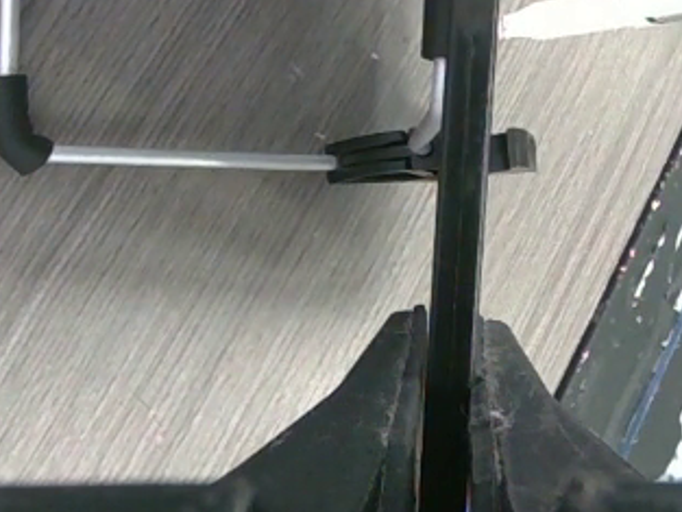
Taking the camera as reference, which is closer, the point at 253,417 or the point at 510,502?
the point at 510,502

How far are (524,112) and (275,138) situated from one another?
0.392 ft

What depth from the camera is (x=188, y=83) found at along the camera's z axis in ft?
0.922

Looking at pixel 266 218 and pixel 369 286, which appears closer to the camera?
pixel 266 218

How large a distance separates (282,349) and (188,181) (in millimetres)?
67

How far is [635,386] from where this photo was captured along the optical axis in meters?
0.451

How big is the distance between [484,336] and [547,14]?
0.102m

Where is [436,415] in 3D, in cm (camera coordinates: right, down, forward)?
(1.1, 1.7, 10.1)

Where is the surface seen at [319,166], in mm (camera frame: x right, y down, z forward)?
(-6, -30, 312)

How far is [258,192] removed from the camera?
0.302 metres

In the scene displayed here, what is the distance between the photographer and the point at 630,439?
45.3 centimetres

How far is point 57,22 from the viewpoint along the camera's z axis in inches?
10.06

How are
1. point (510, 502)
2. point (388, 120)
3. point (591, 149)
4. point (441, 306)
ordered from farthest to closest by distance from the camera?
point (591, 149)
point (388, 120)
point (441, 306)
point (510, 502)

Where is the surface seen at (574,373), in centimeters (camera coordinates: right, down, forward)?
(10.7, 5.3, 42.1)

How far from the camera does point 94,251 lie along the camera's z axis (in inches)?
10.77

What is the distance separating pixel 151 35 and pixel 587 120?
20.4 centimetres

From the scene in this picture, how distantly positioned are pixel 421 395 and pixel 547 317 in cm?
30.2

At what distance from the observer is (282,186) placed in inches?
12.09

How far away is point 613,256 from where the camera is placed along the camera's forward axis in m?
0.425

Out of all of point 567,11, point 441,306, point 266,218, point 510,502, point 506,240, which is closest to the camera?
point 510,502

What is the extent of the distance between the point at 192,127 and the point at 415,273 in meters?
0.106

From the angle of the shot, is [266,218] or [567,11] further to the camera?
[266,218]

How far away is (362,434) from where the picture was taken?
0.313 feet
